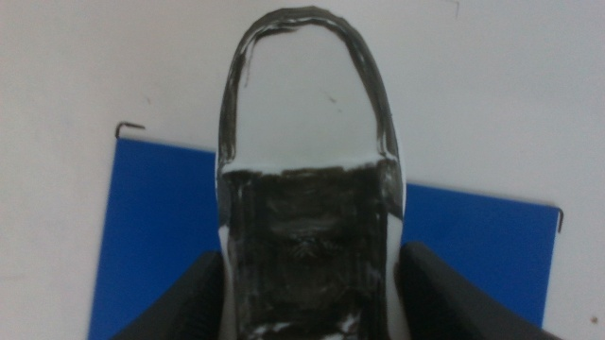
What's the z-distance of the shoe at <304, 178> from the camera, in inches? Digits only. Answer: 3.6
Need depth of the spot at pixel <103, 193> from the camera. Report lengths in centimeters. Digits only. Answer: 17.8
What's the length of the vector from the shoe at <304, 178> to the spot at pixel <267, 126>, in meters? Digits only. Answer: 0.015
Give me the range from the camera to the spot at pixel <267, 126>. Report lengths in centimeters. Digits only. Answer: 9.6
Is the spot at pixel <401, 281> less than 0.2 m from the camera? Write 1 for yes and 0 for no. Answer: 1
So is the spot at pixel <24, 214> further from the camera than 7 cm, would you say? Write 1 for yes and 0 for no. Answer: 1
